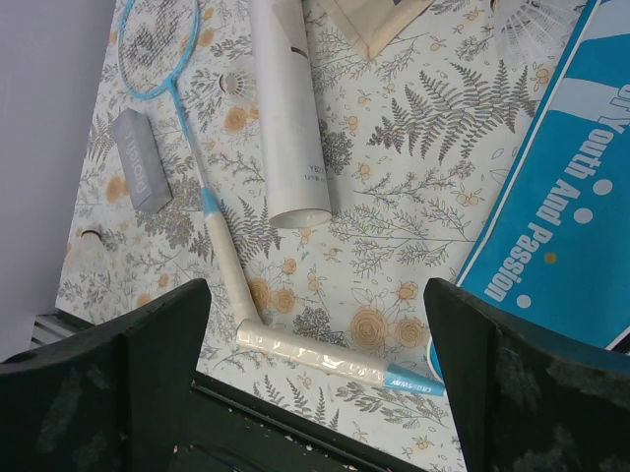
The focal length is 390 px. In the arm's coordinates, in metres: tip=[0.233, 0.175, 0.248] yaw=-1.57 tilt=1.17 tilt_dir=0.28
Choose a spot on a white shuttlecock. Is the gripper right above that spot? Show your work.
White shuttlecock: at (533, 29)
Spot straight below the gripper: (459, 307)
Error right in the image ~ 0.087 m
Error up in the image ~ 0.241 m
Image right, in the arm's axes = (cos(yaw), sin(yaw)) = (cos(-1.57), sin(-1.57)) = (0.001, -1.000)
Image up, in the arm's axes = (-sin(yaw), cos(yaw)) = (1.000, 0.001)
Move = error right * image right + error up * image up = 0.087 * (0.001, -1.000) + 0.241 * (1.000, 0.001) = (0.241, -0.087) m
New position = tip + move = (0.233, 0.175) + (0.241, -0.087) = (0.474, 0.088) m
Length of the move = sqrt(0.241**2 + (-0.087)**2) = 0.256 m
Lined up (within 0.02 m)? 0.256 >= 0.02, so no
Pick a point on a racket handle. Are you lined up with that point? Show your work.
Racket handle: at (237, 289)
Spot straight below the gripper: (459, 307)
Error right in the image ~ -0.240 m
Error up in the image ~ 0.027 m
Image right, in the arm's axes = (cos(yaw), sin(yaw)) = (cos(-1.57), sin(-1.57)) = (0.001, -1.000)
Image up, in the arm's axes = (-sin(yaw), cos(yaw)) = (1.000, 0.001)
Move = error right * image right + error up * image up = -0.240 * (0.001, -1.000) + 0.027 * (1.000, 0.001) = (0.027, 0.240) m
New position = tip + move = (0.233, 0.175) + (0.027, 0.240) = (0.260, 0.415) m
Length of the move = sqrt(0.027**2 + 0.240**2) = 0.242 m
Lined up (within 0.02 m)? 0.242 >= 0.02, so no
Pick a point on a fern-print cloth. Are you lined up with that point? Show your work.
Fern-print cloth: at (423, 123)
Spot straight below the gripper: (459, 307)
Error right in the image ~ -0.017 m
Error up in the image ~ 0.180 m
Image right, in the arm's axes = (cos(yaw), sin(yaw)) = (cos(-1.57), sin(-1.57)) = (0.001, -1.000)
Image up, in the arm's axes = (-sin(yaw), cos(yaw)) = (1.000, 0.001)
Move = error right * image right + error up * image up = -0.017 * (0.001, -1.000) + 0.180 * (1.000, 0.001) = (0.180, 0.017) m
New position = tip + move = (0.233, 0.175) + (0.180, 0.017) = (0.413, 0.192) m
Length of the move = sqrt(0.180**2 + 0.017**2) = 0.181 m
Lined up (within 0.02 m)? 0.181 >= 0.02, so no
